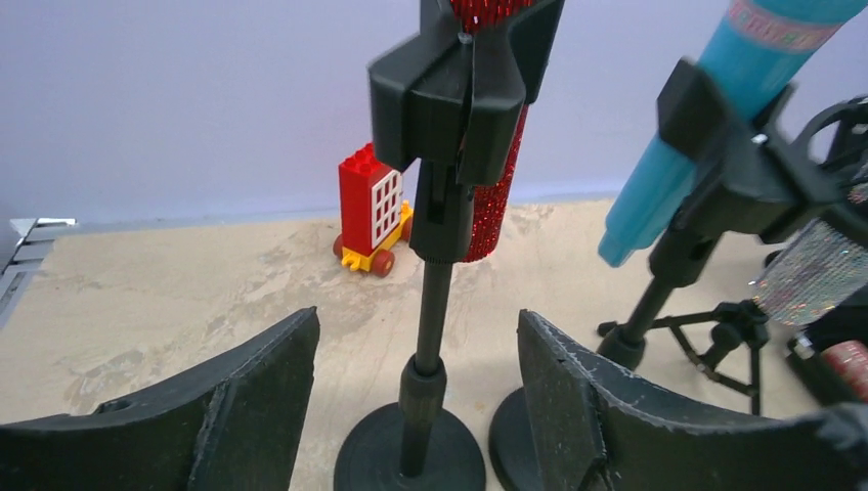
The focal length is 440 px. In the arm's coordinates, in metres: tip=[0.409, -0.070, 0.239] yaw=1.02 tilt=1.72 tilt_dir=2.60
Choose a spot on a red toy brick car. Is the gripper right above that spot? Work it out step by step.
Red toy brick car: pixel (372, 210)
Where the gripper would land: below the picture
Offset right in the picture: about -0.041 m
Offset up in the picture: about 0.239 m
Picture right, in the arm's axes = (cos(yaw), sin(yaw)) = (cos(1.02), sin(1.02)) = (0.523, 0.852)
Picture up, in the arm's axes = (-sin(yaw), cos(yaw)) = (-0.852, 0.523)
Move = offset right * picture right + offset up * picture up = -0.041 * (0.523, 0.852) + 0.239 * (-0.852, 0.523) = (-0.225, 0.090) m
New position = tip + move = (0.409, -0.070) + (-0.225, 0.090) = (0.184, 0.020) m
Length of the move = sqrt((-0.225)^2 + 0.090^2) = 0.242 m
Lined up (within 0.02 m)? 0.242 >= 0.02, so no
